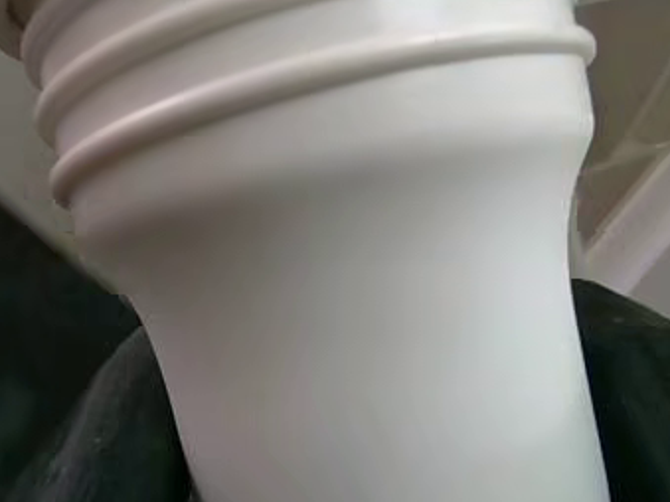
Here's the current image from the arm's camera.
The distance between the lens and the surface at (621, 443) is 0.07 metres.
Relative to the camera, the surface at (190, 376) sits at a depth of 0.06 metres.
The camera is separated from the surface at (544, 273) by 0.06 metres.
